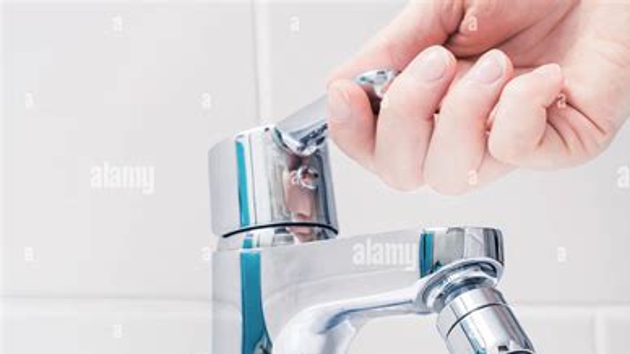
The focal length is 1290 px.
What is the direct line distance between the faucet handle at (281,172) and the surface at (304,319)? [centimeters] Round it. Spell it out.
Six centimetres
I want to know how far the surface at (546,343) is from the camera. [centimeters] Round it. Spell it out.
Seventy-two centimetres
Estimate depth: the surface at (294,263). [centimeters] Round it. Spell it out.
Forty-eight centimetres
